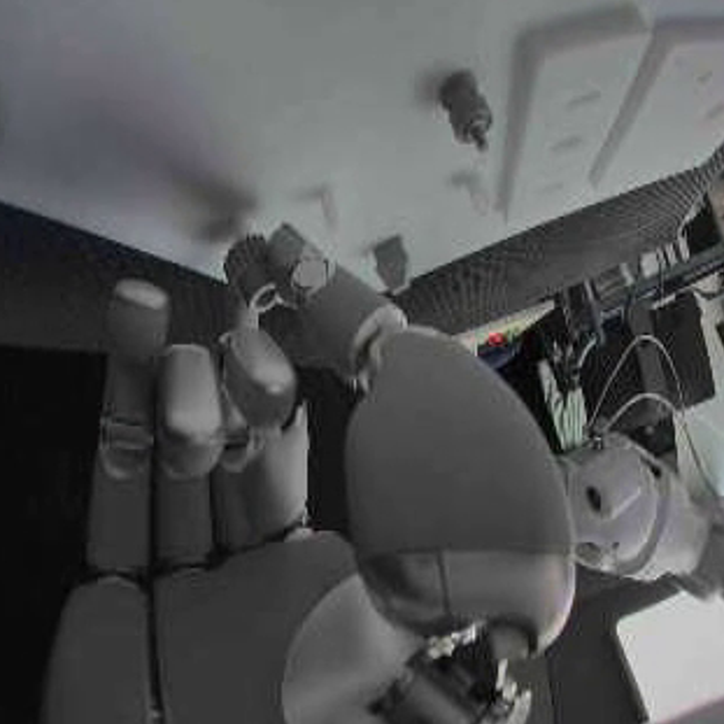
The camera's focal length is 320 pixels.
1. Which is farther away in this picture, the spot at (275, 143) or the spot at (501, 238)?
The spot at (501, 238)
2. What is the depth value of the spot at (492, 226) (millimeters)?
Roughly 205 millimeters
3. The spot at (175, 203) or the spot at (445, 233): which one is farther away from the camera?
The spot at (445, 233)
4. What depth does the camera see the spot at (413, 150) at (millimeters)?
Roughly 114 millimeters
5. Please report the distance between the lens and the spot at (548, 129). Report lengths in millimeters.
Roughly 108 millimeters
